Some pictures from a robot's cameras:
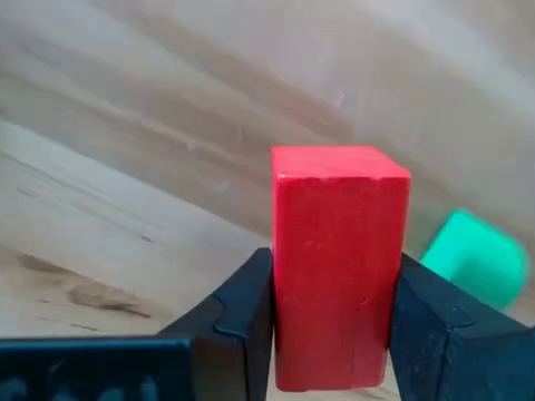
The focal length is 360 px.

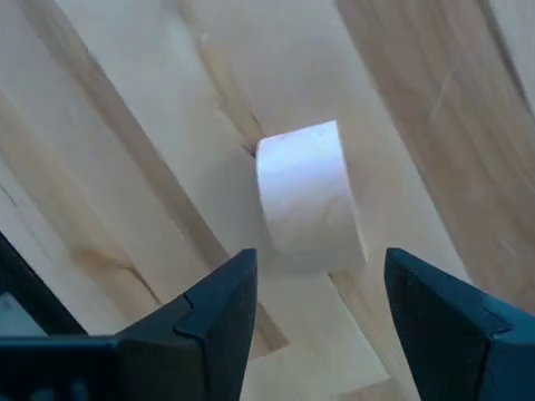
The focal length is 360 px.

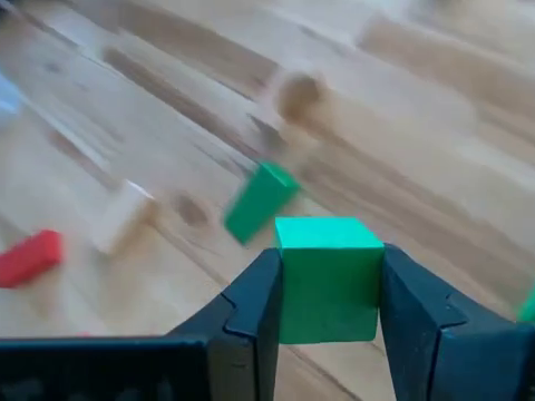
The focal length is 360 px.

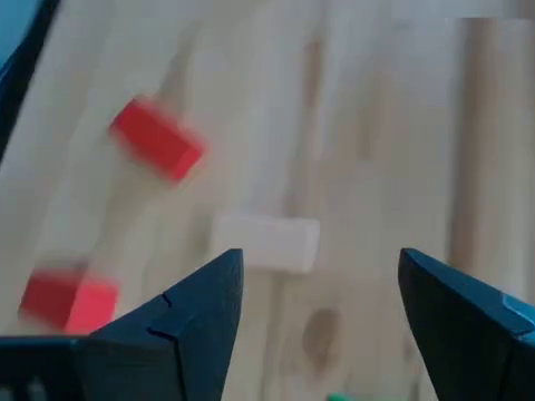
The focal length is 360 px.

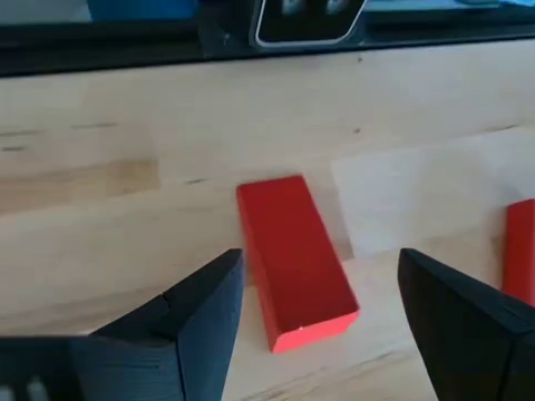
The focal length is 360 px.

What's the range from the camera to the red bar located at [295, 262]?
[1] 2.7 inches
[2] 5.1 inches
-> [2]
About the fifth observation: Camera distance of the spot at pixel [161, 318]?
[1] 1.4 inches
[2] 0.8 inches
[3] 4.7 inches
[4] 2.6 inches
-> [4]
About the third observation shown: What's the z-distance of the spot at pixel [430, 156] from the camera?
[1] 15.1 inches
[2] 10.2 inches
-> [2]
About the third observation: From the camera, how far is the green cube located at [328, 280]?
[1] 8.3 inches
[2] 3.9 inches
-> [2]
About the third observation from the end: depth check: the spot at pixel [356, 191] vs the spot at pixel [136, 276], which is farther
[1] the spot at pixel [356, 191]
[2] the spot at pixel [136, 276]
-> [2]
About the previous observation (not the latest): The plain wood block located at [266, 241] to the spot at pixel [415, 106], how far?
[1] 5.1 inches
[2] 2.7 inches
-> [1]
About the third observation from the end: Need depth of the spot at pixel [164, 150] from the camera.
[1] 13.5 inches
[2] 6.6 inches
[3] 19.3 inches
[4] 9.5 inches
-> [1]
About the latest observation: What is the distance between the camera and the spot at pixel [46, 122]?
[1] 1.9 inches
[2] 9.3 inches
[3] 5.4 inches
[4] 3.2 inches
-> [3]
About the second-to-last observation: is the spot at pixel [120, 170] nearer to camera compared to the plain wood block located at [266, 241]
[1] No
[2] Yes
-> [1]
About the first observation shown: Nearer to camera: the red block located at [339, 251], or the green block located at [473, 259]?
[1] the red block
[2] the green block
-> [1]
